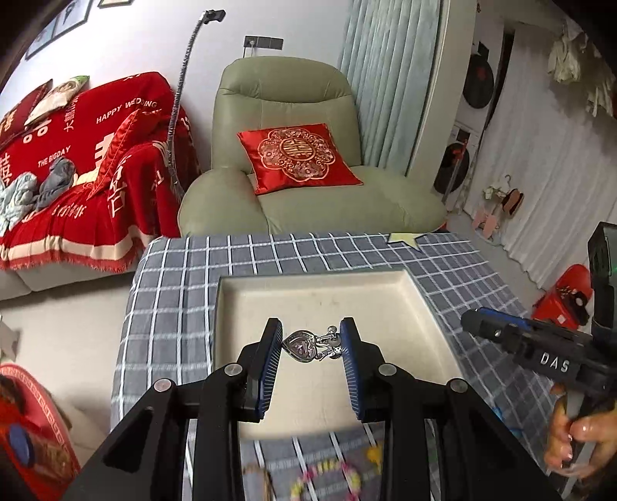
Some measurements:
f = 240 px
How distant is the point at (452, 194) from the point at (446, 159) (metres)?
0.562 metres

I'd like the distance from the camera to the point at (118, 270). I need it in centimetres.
65.8 centimetres

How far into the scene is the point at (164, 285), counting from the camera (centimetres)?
31.1 centimetres

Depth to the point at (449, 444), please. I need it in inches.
1.7 inches

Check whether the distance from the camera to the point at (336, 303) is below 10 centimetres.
No

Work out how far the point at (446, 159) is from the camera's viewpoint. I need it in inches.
56.9 inches

